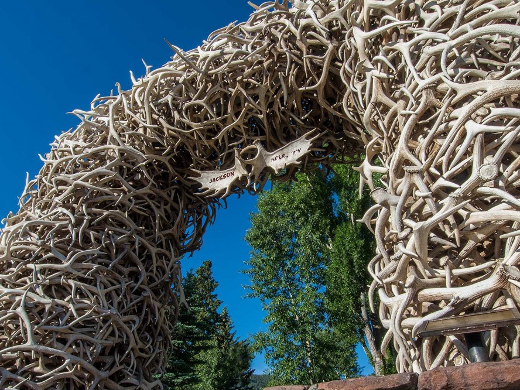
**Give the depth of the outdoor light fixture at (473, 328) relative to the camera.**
About 196 cm

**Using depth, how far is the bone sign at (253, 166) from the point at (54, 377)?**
About 207 cm

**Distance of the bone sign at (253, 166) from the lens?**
About 402 cm

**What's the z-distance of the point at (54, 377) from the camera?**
About 326 cm

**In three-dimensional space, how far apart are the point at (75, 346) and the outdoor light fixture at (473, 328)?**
About 262 cm

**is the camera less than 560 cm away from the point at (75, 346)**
Yes

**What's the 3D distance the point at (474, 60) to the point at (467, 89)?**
About 22 cm

